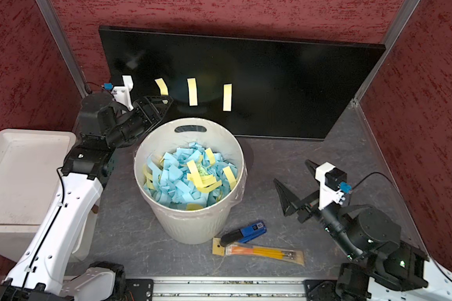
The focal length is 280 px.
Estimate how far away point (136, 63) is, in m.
0.706
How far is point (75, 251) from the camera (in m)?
0.753
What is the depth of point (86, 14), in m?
0.985
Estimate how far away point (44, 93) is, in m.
0.964
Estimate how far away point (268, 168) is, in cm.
101.0
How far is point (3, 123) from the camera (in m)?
0.773
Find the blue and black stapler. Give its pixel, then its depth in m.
(246, 234), 0.866 m
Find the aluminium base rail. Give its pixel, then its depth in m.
(261, 295), 0.766 m
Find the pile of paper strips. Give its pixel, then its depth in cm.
(192, 176), 71.5 cm
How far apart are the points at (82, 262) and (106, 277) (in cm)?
24.3
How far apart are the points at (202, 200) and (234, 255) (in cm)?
22.4
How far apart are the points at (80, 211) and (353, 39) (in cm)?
105.7
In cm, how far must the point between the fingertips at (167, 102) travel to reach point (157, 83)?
5.4
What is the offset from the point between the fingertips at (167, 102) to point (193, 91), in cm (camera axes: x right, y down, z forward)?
6.5, -2.7, 0.0
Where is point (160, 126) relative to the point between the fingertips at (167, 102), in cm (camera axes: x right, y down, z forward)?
-2.5, 6.2, 3.0
